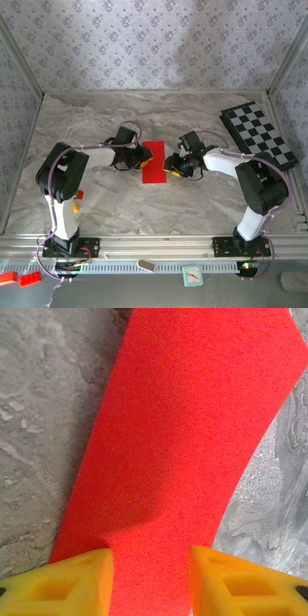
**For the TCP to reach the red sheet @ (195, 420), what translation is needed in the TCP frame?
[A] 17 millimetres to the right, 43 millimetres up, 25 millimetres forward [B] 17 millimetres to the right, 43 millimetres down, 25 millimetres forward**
[A] 17 millimetres to the right, 43 millimetres up, 25 millimetres forward

